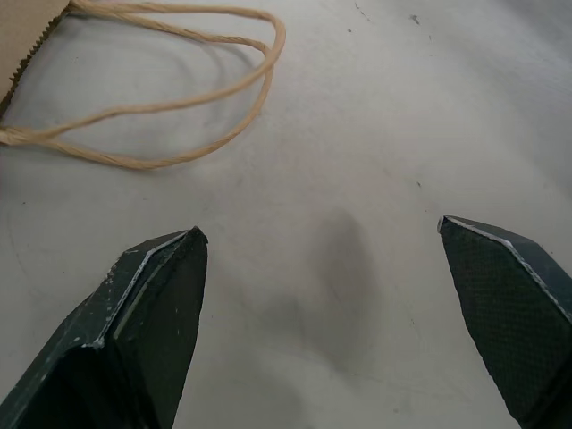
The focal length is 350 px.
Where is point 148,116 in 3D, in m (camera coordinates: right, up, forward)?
(-0.052, 0.037, 0.131)

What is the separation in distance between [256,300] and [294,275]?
0.01m

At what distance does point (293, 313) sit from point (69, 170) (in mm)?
87

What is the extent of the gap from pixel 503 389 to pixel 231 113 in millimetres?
124

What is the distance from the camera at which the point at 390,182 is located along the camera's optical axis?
144mm

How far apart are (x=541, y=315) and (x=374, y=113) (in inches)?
4.68

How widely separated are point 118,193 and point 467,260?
4.15 inches

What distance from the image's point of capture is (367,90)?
166 mm

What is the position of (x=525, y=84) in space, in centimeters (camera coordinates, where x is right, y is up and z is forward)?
(14.0, 7.7, 20.3)

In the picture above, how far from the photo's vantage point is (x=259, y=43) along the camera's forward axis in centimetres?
16.1

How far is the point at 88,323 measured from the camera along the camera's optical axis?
58mm

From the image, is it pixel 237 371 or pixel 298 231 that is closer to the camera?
pixel 237 371

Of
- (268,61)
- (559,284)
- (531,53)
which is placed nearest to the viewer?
(559,284)

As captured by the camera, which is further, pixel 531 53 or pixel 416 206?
pixel 531 53

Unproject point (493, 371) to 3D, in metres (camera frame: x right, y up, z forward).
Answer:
(0.045, -0.034, 0.076)

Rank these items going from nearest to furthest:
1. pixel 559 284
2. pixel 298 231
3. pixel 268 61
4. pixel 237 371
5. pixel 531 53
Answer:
pixel 559 284 → pixel 237 371 → pixel 298 231 → pixel 268 61 → pixel 531 53

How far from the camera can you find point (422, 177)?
150 millimetres

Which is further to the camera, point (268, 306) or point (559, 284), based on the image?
point (268, 306)

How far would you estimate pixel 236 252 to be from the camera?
11.6cm

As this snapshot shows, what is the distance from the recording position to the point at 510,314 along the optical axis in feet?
0.23

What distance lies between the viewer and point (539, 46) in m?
0.23

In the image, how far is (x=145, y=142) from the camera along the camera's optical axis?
125 mm

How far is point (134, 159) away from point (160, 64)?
0.157ft
